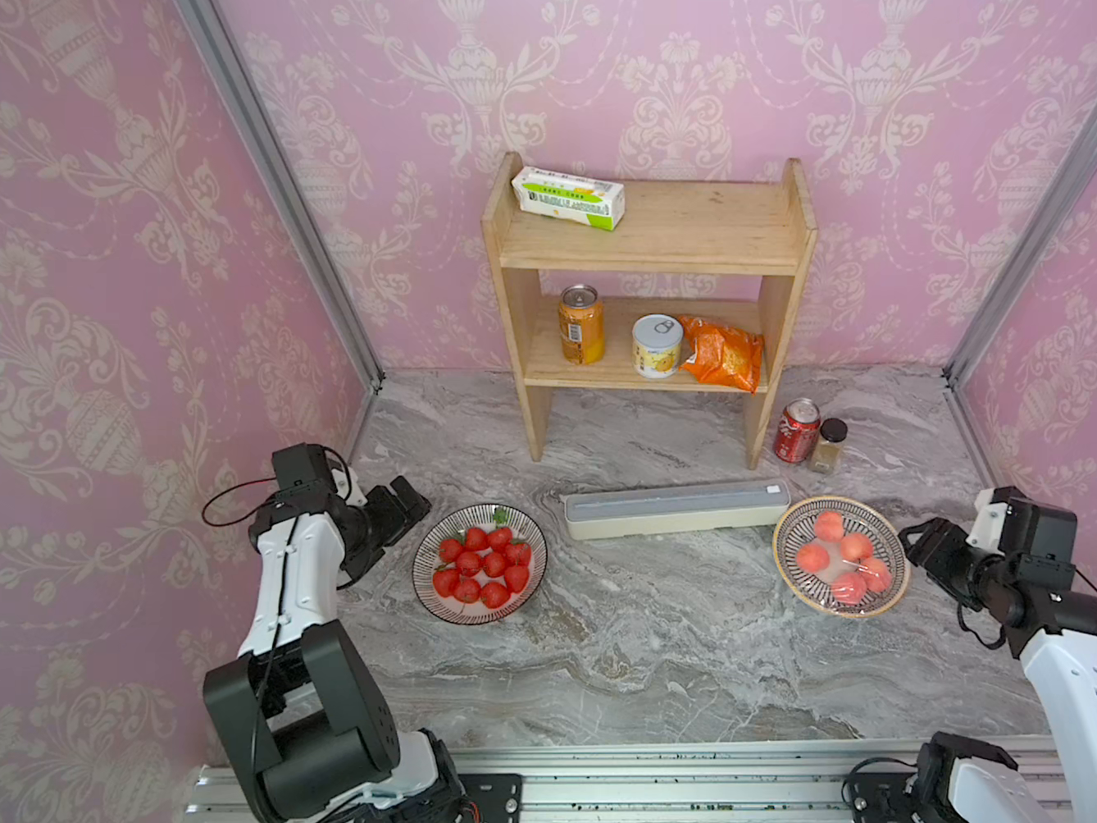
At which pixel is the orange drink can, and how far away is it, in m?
(580, 314), 0.862 m
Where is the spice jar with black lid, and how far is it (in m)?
(826, 459), 1.044 m
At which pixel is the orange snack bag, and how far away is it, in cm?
(721, 354), 89.1 cm
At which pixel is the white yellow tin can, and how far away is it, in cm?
(657, 339), 90.2 cm
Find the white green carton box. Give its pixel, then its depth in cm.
(598, 203), 77.3 cm
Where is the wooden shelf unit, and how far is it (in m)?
(653, 285), 1.105 m
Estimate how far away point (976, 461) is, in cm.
111.8
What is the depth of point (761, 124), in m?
0.880
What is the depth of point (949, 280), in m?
1.101
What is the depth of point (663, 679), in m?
0.853
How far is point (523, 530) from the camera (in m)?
0.976
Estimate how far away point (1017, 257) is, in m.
1.033
